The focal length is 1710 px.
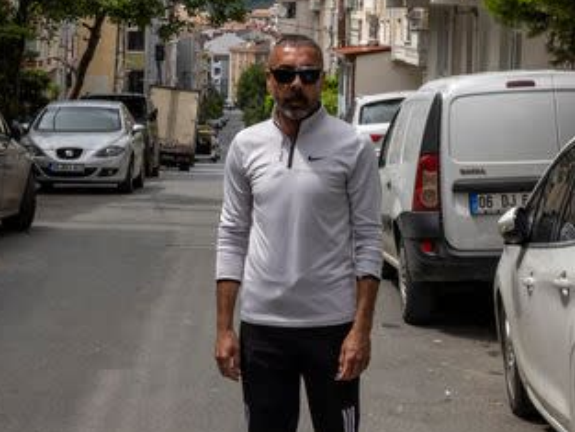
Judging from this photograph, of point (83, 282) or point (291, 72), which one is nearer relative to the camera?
point (291, 72)

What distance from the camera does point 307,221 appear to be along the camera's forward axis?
18.3 feet

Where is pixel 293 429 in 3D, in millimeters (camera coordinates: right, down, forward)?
(19, 711, 5717)

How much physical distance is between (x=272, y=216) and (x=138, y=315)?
7.17m

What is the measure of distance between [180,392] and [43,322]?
2882mm

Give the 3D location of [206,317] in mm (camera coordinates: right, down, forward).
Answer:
(-597, 747, 12674)

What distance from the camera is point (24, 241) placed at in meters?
18.4

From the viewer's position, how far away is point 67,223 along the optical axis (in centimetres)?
2139

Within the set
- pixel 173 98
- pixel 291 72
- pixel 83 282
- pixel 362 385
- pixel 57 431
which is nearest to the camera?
pixel 291 72

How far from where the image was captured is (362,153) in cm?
562

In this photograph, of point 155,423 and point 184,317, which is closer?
point 155,423

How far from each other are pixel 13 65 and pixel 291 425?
33117mm

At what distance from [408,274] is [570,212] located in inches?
185

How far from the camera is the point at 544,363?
749 centimetres

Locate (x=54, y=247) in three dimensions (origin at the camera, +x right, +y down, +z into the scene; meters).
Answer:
(-2.43, 0.32, 17.87)

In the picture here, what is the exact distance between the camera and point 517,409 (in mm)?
8910

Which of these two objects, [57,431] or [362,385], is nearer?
[57,431]

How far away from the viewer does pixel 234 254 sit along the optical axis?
5753 mm

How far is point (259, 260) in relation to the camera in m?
5.63

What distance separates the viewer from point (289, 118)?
560 centimetres

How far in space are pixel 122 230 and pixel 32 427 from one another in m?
12.1

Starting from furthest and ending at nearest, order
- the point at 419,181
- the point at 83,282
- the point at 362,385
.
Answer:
the point at 83,282 > the point at 419,181 > the point at 362,385

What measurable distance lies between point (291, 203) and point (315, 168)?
14 cm
